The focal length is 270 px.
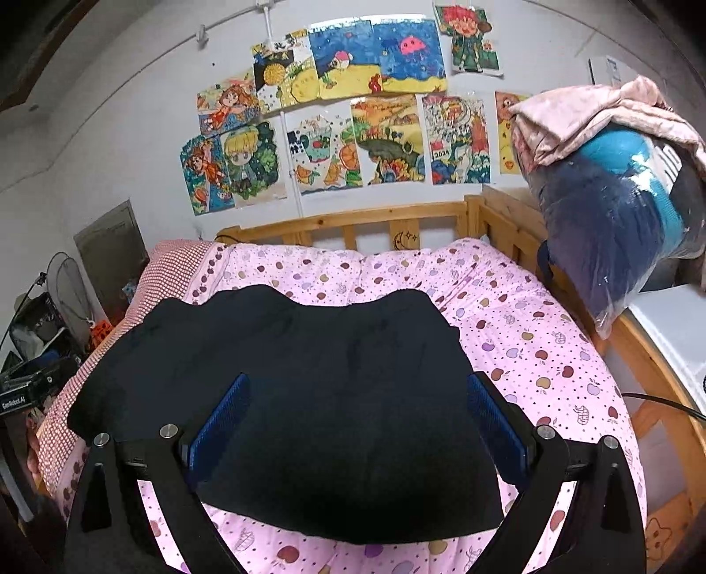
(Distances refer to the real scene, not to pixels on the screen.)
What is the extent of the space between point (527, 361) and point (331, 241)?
3.104 ft

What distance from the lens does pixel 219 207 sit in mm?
1101

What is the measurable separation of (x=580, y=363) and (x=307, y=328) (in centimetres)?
36.3

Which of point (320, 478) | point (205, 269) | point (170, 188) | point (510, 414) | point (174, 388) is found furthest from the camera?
point (170, 188)

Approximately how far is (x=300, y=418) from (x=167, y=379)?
163 millimetres

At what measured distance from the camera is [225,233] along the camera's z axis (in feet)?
3.555

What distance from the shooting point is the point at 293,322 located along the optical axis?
0.346 metres

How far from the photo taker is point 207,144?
37.14 inches

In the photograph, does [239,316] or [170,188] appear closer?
[239,316]

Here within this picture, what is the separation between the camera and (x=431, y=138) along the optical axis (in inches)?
35.71

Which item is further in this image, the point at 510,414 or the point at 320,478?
the point at 320,478

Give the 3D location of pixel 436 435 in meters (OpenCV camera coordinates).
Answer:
(0.073, 0.123, 0.214)

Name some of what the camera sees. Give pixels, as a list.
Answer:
- fan (66, 292)

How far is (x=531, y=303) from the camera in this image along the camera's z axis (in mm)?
387

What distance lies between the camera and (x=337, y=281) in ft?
1.917

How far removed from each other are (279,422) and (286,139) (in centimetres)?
105.4

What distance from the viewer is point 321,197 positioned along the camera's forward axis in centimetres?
106.6

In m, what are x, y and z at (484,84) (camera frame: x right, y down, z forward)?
(0.517, -0.844, 0.745)
